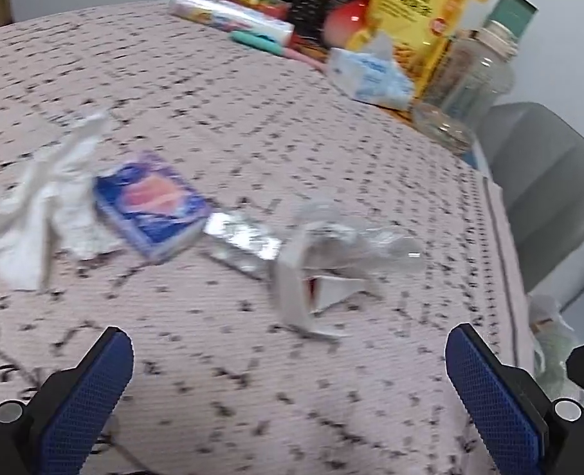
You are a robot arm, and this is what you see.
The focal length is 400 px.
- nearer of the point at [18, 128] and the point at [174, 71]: The point at [18, 128]
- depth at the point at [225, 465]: 15.6 centimetres
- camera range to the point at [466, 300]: 32.7 centimetres
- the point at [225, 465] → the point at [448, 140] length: 59.2 centimetres
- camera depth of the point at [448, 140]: 60.3 centimetres
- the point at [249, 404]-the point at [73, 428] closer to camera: The point at [73, 428]
